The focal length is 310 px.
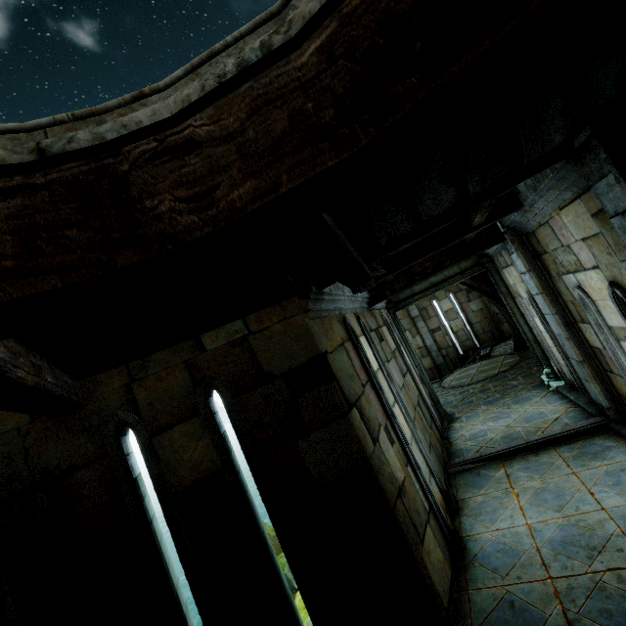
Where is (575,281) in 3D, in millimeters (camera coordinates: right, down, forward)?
(3949, -478, 4707)

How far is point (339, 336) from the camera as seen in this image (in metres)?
4.39

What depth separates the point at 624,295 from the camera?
3.63 metres

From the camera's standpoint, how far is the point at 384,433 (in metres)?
4.18

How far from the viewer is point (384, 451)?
156 inches

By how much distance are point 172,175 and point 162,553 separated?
3.70 metres

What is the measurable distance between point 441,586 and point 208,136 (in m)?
4.92

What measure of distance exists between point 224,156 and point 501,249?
8.14 m

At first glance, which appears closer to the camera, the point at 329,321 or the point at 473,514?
the point at 329,321

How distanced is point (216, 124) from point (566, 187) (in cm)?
425

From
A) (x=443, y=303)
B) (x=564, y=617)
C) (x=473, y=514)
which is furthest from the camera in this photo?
(x=443, y=303)

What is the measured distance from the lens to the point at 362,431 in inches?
148

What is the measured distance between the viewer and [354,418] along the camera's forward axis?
375 cm

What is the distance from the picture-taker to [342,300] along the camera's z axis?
5.11m

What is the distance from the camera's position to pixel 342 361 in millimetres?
4141

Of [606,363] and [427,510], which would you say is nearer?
[427,510]

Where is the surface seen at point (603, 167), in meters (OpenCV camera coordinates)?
(2.50, -1.25, 2.69)

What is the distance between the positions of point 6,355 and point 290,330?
101 inches

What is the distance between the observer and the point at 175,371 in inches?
137

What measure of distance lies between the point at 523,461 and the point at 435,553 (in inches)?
124

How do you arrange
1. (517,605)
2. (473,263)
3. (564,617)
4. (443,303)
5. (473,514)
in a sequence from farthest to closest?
(443,303) > (473,263) > (473,514) > (517,605) > (564,617)

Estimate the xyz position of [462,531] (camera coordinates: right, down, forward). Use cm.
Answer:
(231, 339, 485)

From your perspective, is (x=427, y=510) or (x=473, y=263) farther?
(x=473, y=263)
